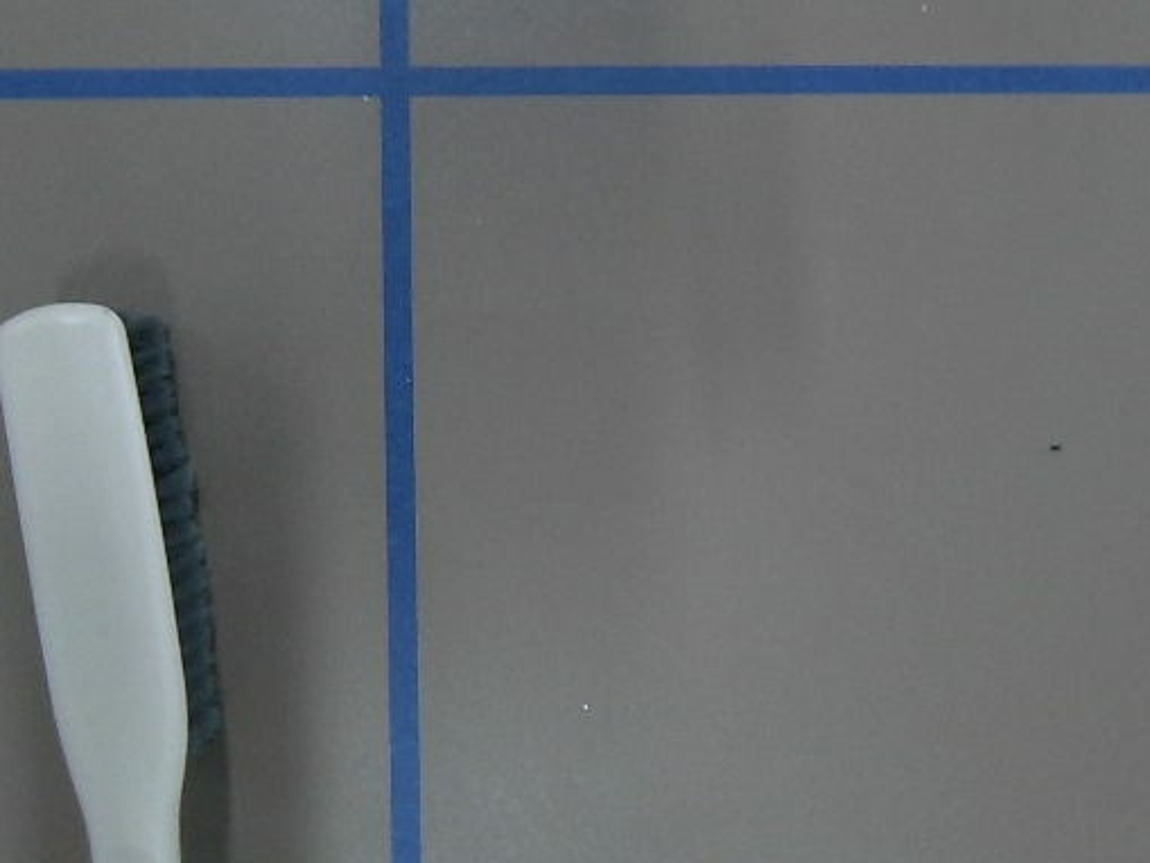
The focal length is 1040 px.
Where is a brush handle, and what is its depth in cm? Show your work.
Pixel: (62, 355)
Edge pixels: (44, 652), (176, 630)
Span in the image = √((176 - 44)² + (652 - 630)²) = 134 px
Actual span ≈ 3.8 cm
Depth = focal length × actual span / span in the image = 1040 × 3.8 / 134 = 29.5 cm
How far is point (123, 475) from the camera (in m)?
0.308
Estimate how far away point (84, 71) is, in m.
0.356
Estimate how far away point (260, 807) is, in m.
0.355
